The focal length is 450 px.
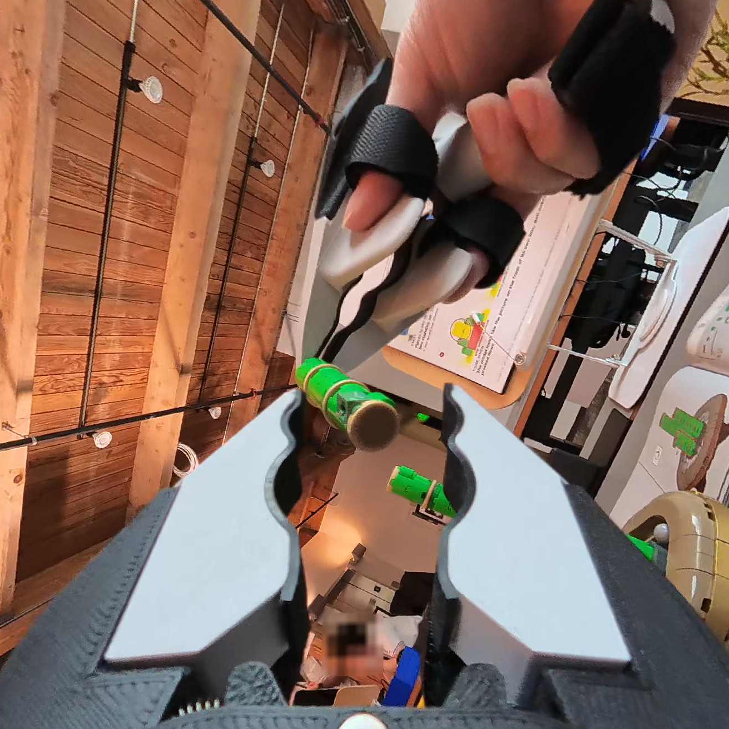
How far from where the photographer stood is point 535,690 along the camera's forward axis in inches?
2.21

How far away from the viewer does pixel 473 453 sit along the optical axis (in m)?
0.099

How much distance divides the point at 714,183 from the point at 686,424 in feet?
1.353

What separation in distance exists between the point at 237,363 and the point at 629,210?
12.914 feet

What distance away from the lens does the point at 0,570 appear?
261.5 cm

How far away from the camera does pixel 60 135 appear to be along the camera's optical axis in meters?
2.645

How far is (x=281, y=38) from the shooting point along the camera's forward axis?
404.2 cm

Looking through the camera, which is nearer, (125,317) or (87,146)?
(87,146)

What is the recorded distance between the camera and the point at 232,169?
3938 millimetres

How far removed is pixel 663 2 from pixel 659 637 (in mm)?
162

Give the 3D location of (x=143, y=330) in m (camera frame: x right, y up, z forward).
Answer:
(-1.663, 0.213, 3.510)

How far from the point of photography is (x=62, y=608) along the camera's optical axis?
0.215 ft

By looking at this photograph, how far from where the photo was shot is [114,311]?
10.604 feet

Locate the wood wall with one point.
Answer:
[16, 186]

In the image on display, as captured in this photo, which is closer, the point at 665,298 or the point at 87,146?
the point at 665,298

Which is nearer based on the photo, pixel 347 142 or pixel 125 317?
pixel 347 142

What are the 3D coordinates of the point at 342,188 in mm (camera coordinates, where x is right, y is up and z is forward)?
(-8, 68, 195)
